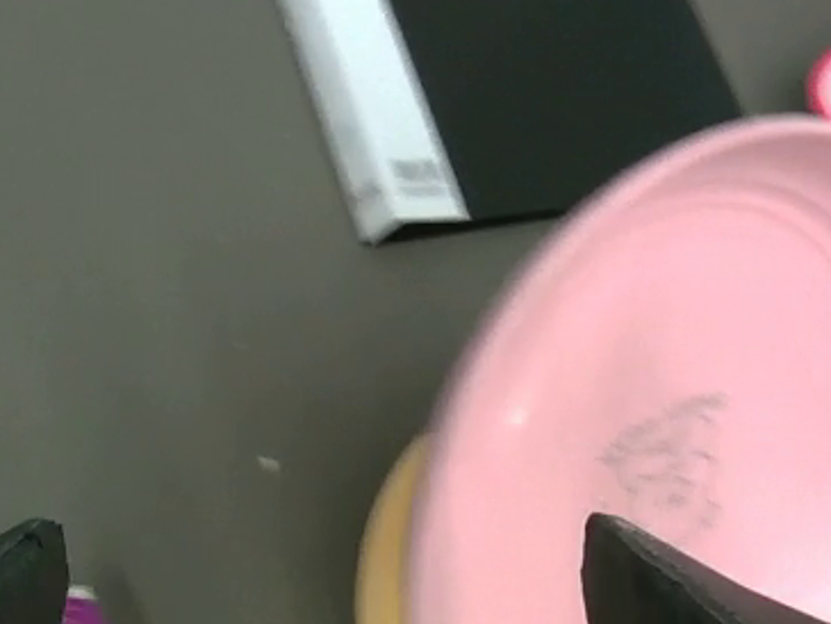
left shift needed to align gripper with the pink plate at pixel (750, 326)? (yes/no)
no
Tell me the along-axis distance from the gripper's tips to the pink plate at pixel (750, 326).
0.095 m
